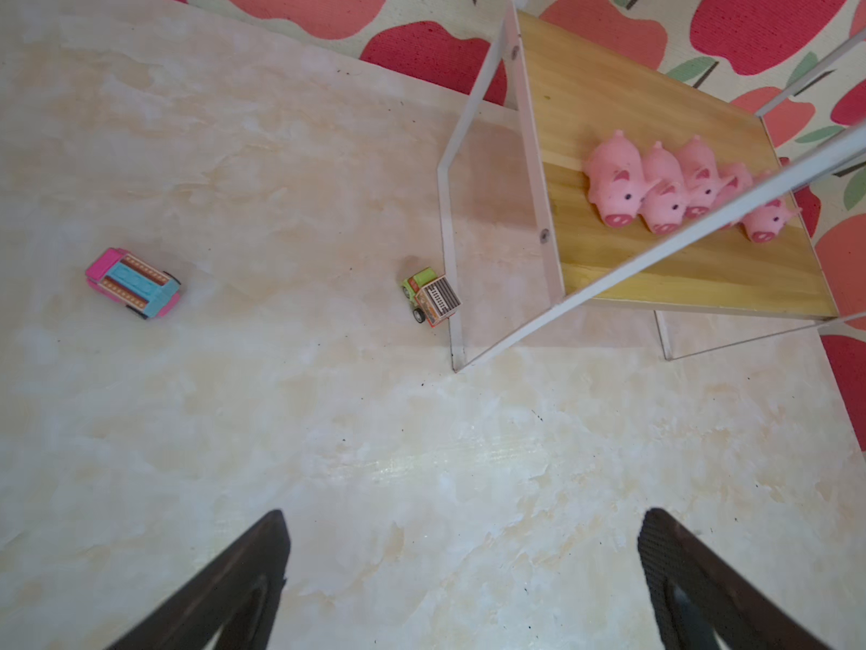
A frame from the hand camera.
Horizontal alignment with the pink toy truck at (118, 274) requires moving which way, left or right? Pretty sure it's left.
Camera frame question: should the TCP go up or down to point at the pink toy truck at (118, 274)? Up, as the camera sees it.
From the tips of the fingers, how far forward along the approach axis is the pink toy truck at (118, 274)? Something like 5.9 inches.
